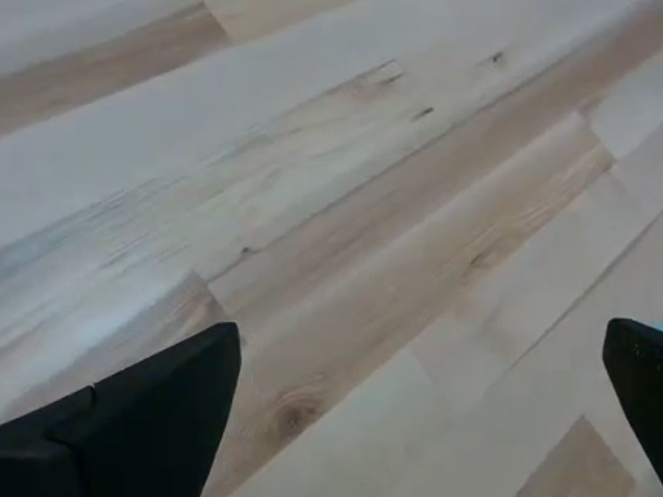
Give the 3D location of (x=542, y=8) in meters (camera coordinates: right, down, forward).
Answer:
(0.151, -0.172, 0.347)

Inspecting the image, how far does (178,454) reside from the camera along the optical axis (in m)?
0.083

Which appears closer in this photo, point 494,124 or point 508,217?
point 508,217

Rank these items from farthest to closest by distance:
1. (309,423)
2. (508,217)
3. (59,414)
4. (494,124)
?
(494,124) → (508,217) → (309,423) → (59,414)

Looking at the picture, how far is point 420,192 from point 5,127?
0.630 ft

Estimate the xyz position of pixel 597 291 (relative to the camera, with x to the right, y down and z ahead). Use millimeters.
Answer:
(155, 25, 278)

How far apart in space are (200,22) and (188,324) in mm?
158

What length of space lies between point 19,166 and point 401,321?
7.06 inches

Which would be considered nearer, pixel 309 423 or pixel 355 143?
pixel 309 423

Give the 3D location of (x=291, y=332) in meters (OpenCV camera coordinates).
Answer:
(-0.017, 0.038, 0.227)

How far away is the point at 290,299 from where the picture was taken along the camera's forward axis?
231 mm

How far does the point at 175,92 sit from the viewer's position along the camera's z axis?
25.1 cm

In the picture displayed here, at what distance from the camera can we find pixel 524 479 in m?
0.231

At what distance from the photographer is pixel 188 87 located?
0.253 m

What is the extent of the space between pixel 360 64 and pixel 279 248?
12.2 centimetres

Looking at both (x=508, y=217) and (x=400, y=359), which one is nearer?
(x=400, y=359)

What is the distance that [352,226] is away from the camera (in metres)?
0.252

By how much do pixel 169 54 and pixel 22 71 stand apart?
0.063 meters

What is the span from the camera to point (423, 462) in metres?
0.222

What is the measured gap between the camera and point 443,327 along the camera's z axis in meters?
0.246

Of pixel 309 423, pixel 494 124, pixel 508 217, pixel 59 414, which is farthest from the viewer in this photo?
pixel 494 124

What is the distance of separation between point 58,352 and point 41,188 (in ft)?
0.228

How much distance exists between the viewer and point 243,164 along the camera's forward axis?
9.74 inches
